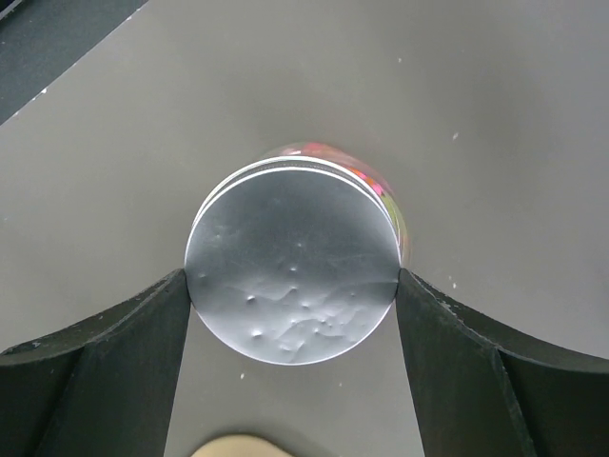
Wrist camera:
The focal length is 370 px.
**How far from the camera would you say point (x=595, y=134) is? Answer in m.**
0.213m

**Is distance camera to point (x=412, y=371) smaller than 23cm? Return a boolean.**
true

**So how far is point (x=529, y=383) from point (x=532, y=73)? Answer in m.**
0.195m

